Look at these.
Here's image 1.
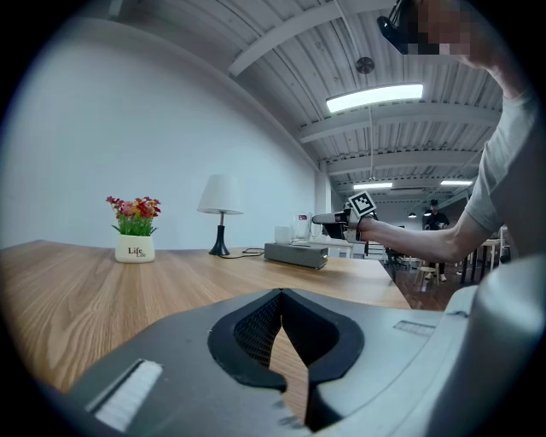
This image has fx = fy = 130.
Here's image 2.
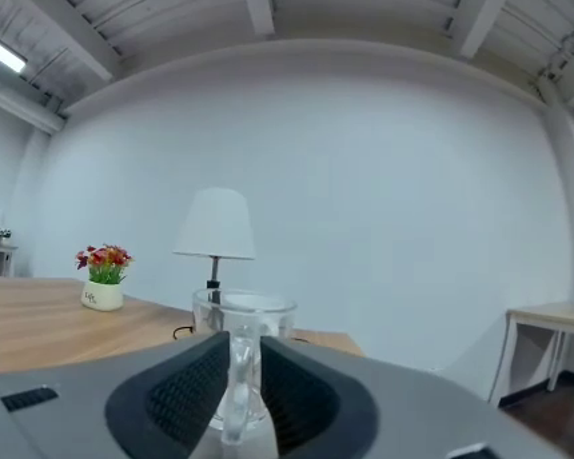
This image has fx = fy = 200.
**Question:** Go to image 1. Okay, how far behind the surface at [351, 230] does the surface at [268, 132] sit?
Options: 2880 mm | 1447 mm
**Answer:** 1447 mm

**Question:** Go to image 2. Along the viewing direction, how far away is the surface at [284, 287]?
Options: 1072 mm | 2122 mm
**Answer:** 1072 mm

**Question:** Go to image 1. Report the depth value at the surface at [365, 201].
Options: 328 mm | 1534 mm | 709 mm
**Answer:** 328 mm

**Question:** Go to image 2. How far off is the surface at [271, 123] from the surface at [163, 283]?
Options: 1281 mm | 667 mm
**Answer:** 1281 mm

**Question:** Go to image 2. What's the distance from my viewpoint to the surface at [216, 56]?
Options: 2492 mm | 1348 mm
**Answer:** 1348 mm

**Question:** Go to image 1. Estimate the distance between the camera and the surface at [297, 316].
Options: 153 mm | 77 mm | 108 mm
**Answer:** 77 mm

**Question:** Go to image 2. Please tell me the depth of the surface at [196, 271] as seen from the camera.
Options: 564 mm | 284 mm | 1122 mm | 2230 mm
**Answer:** 1122 mm

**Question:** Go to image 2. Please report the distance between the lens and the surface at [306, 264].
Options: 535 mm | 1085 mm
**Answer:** 1085 mm

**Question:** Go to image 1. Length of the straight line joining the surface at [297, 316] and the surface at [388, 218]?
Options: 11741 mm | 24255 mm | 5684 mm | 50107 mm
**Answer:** 5684 mm

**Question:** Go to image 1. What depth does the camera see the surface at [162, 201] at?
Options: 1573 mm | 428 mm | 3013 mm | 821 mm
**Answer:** 821 mm

